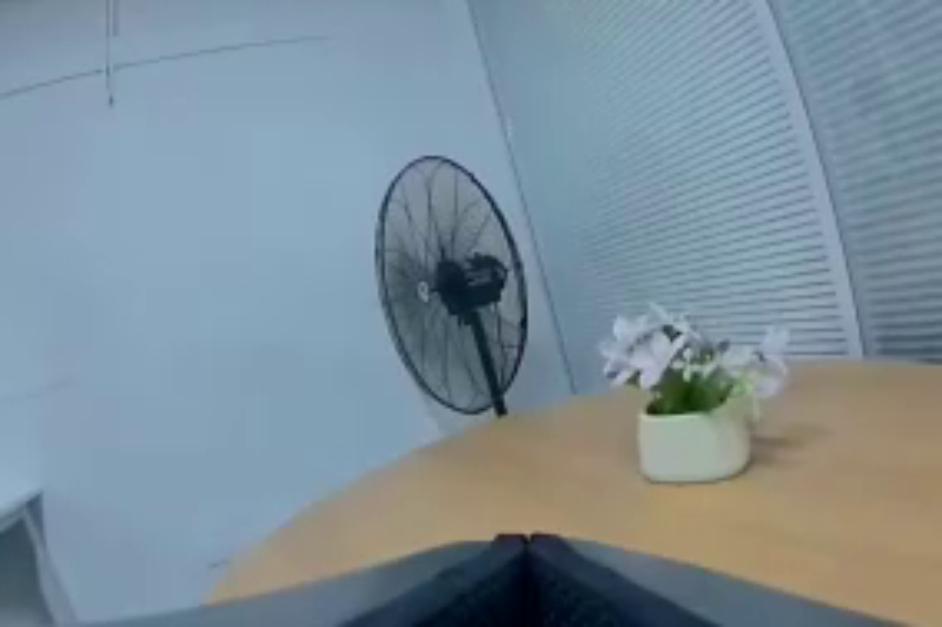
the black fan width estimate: 0.4 metres
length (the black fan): 0.8 metres
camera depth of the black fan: 1.5 metres
